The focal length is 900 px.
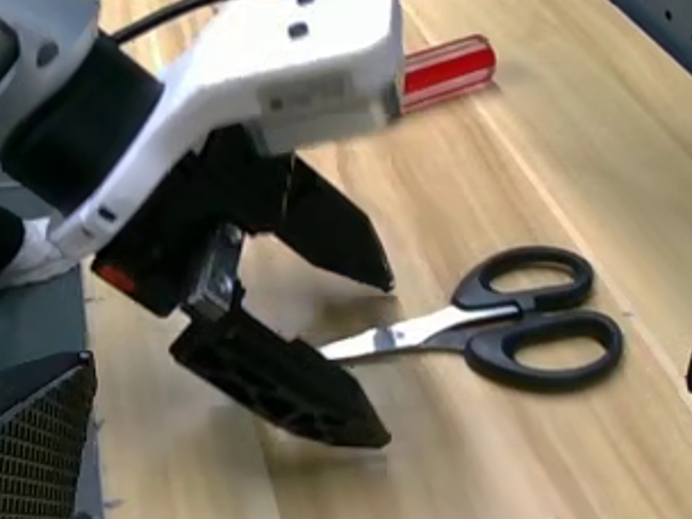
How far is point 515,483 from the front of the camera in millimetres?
278

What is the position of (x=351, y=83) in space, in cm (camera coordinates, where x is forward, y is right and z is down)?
(22.5, 0.1, -4.3)

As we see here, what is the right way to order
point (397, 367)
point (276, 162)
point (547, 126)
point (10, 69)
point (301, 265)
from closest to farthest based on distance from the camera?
1. point (10, 69)
2. point (276, 162)
3. point (397, 367)
4. point (301, 265)
5. point (547, 126)

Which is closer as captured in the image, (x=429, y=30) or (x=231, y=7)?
(x=231, y=7)

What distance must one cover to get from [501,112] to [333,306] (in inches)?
5.56

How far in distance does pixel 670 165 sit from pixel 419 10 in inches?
7.04

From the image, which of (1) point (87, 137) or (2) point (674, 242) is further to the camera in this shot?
(2) point (674, 242)

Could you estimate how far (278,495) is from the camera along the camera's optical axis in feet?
0.920

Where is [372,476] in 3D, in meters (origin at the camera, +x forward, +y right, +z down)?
(0.283, 0.008, 0.069)

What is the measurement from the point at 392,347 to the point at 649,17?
9.78 inches

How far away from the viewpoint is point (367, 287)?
0.348 m

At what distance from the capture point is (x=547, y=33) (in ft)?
1.542

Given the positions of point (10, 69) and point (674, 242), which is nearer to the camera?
point (10, 69)

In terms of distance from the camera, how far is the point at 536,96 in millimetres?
430

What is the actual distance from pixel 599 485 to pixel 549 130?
185mm

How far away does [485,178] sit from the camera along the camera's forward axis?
0.389m

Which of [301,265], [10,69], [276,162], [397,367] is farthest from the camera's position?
[301,265]

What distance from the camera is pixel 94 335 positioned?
1.112ft

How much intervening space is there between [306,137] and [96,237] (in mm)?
62

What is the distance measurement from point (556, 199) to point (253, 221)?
162mm

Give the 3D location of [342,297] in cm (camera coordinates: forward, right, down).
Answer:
(34.5, -0.1, 1.5)

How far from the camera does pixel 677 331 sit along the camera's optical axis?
31.8cm

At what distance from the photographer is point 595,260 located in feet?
1.138
